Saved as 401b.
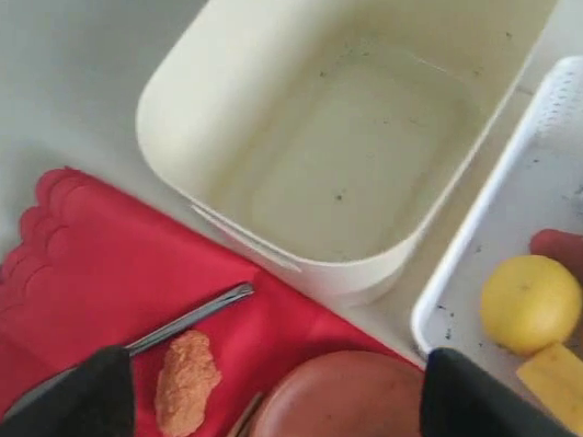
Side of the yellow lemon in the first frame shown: right.
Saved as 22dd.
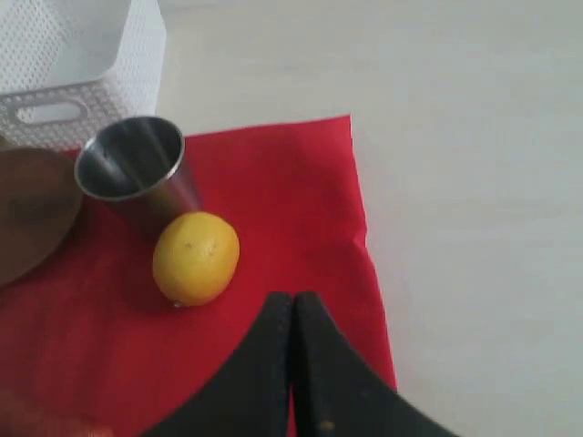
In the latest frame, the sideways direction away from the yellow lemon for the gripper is right.
